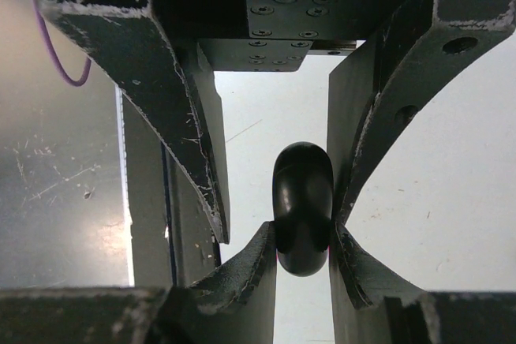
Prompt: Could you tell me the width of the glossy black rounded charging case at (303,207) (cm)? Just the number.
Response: 2.3

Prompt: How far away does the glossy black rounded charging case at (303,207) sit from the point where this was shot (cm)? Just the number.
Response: 12.9

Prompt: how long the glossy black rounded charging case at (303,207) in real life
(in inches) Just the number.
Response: 2.3

